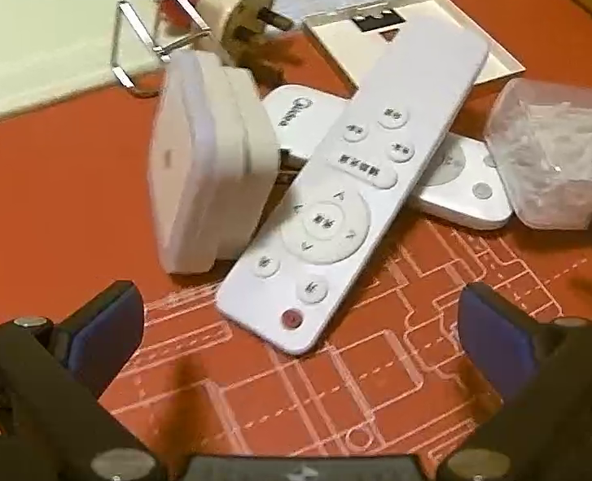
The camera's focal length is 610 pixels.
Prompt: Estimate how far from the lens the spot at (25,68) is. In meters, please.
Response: 0.295 meters

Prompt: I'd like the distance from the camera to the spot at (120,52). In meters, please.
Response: 0.302 meters

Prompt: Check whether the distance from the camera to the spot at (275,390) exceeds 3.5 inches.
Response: yep

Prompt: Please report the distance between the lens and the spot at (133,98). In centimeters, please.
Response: 28.3 centimeters

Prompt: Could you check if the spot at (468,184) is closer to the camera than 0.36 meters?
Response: yep

